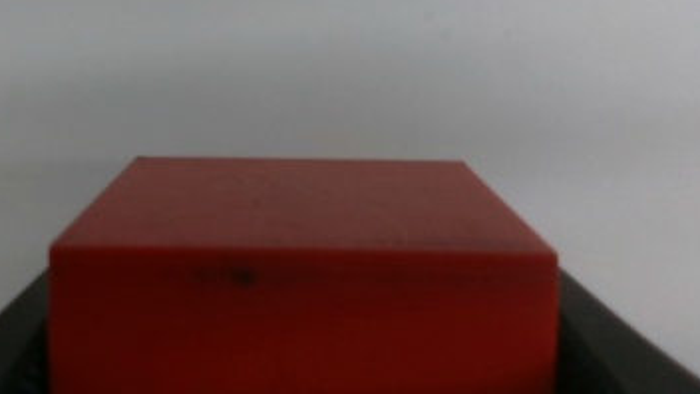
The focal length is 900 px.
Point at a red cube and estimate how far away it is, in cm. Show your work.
Location: (301, 299)
Endpoints: (50, 299), (557, 299)
Apparent span = 557 − 50 = 507 px
Real span ≈ 5.7 cm
Depth = focal length × real span / apparent span = 900 × 5.7 / 507 = 10.1 cm
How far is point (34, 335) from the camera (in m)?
0.100
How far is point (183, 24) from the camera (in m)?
0.206
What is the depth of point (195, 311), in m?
0.097
